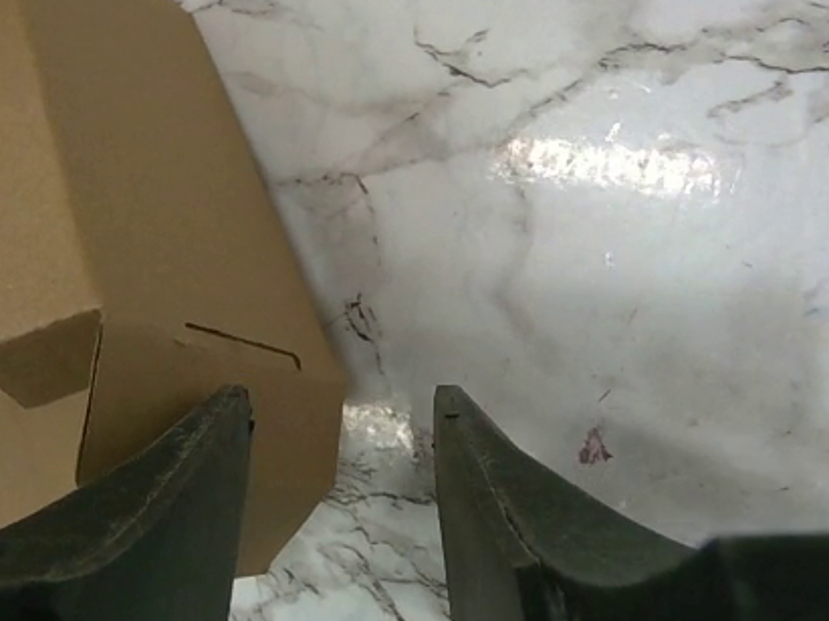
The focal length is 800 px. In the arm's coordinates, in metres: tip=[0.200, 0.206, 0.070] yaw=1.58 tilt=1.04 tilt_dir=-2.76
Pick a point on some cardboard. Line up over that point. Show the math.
Cardboard: at (115, 277)
Where the gripper would land: (467, 390)
Gap right in the image ≈ -0.020 m
Gap up in the image ≈ 0.023 m
Image right, in the arm's axes = (cos(yaw), sin(yaw)) = (cos(1.58), sin(1.58)) = (-0.009, 1.000)
Image up, in the arm's axes = (-sin(yaw), cos(yaw)) = (-1.000, -0.009)
Move = gap right · image right + gap up · image up = -0.020 · (-0.009, 1.000) + 0.023 · (-1.000, -0.009) = (-0.023, -0.020) m
New position = tip + move = (0.200, 0.206) + (-0.023, -0.020) = (0.177, 0.186) m
Distance to move = √((-0.023)² + (-0.020)²) = 0.030 m
Lined up before the move (within 0.02 m)? 0.030 ≥ 0.02, so no
